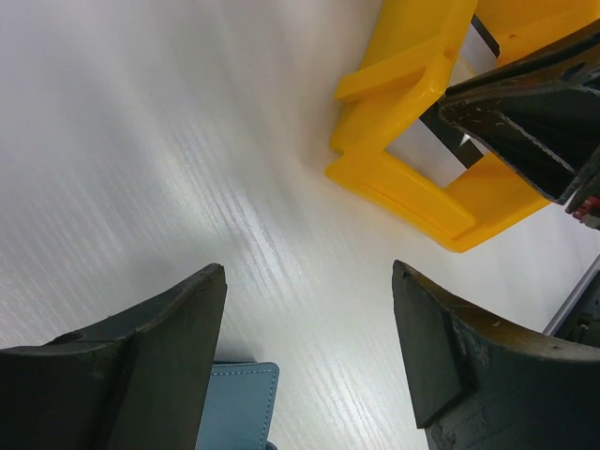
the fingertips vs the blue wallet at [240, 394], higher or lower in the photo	Higher
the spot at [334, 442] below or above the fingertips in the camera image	Below
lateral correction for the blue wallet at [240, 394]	Left 3.2 centimetres
